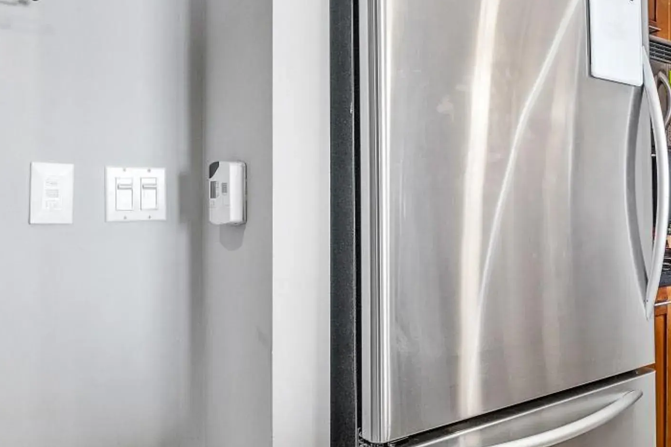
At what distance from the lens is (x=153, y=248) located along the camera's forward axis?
4.75 ft

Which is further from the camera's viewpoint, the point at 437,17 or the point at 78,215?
the point at 78,215

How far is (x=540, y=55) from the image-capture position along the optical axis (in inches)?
50.7

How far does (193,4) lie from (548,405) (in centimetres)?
120

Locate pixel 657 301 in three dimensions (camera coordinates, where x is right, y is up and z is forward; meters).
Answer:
(1.03, -0.25, 1.82)

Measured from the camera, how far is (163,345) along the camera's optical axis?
1.46 meters

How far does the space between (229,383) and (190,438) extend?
240mm

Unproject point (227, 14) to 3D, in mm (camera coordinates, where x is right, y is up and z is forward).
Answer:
(-209, 436, 1341)

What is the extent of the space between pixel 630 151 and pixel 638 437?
0.74 meters

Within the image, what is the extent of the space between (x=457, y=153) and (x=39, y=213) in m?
0.82

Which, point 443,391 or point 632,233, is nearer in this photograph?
point 443,391

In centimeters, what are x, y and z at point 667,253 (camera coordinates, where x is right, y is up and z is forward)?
(156, -14, 266)

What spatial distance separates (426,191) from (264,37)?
407mm

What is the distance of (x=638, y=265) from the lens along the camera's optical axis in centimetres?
148

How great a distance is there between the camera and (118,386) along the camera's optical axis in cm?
141

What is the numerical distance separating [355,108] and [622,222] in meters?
0.76

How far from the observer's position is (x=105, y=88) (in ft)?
4.58

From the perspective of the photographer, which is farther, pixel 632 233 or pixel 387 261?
pixel 632 233

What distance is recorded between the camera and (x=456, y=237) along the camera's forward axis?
118 centimetres

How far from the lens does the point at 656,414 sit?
184 cm

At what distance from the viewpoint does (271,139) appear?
3.75ft
